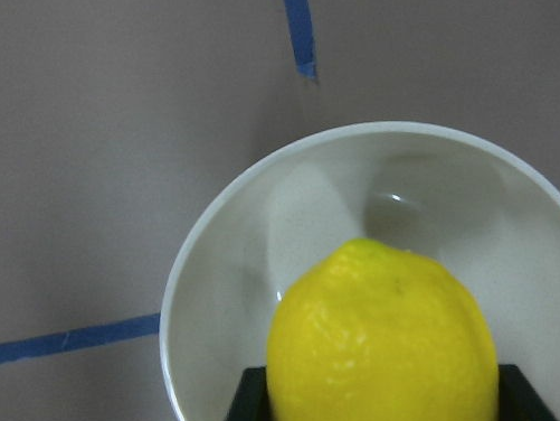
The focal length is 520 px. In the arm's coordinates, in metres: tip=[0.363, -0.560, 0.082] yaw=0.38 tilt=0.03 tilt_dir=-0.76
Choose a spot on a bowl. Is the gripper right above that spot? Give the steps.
Bowl: at (432, 190)
Where the gripper would land: (379, 390)
Gap right in the image ~ 0.031 m
Gap up in the image ~ 0.051 m
Image right, in the arm's axes = (cos(yaw), sin(yaw)) = (cos(0.38), sin(0.38)) = (0.929, 0.371)
Image up, in the arm's axes = (-sin(yaw), cos(yaw)) = (-0.371, 0.929)
Move = gap right * image right + gap up * image up = 0.031 * (0.929, 0.371) + 0.051 * (-0.371, 0.929) = (0.010, 0.059) m
New position = tip + move = (0.363, -0.560) + (0.010, 0.059) = (0.373, -0.501) m
Length of the move = sqrt(0.010**2 + 0.059**2) = 0.060 m
Lined up (within 0.02 m)? 0.060 >= 0.02, so no
